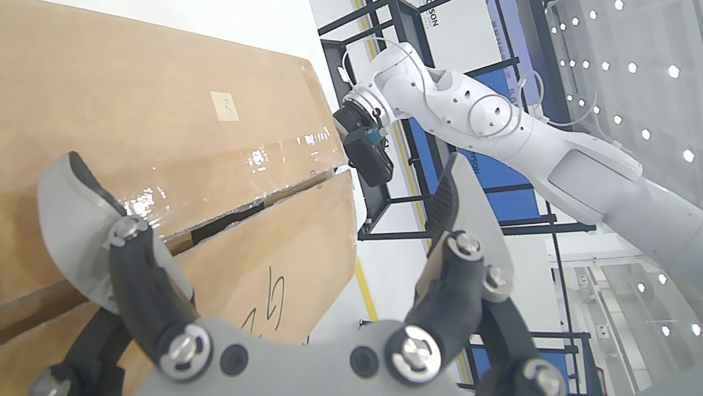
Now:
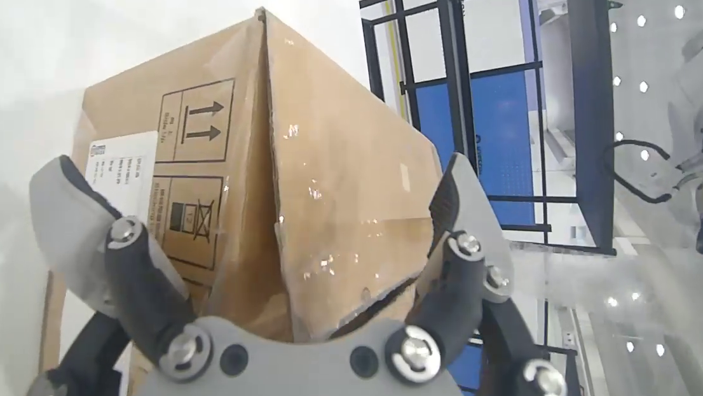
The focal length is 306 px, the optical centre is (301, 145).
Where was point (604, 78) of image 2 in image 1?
[554, 68]
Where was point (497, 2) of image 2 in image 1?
[468, 7]
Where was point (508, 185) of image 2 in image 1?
[509, 180]
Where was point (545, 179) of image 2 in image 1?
hidden
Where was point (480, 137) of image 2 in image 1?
hidden
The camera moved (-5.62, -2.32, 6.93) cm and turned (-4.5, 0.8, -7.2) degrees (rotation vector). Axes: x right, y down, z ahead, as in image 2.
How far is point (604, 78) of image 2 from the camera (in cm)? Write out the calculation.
Same point in image 1: (554, 68)
Lens distortion: too large to triangulate
Depth by eye ≈ 66.5 cm
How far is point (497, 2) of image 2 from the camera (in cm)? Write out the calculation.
Same point in image 1: (468, 7)
Lens distortion: too large to triangulate
Depth by eye ≈ 239.6 cm
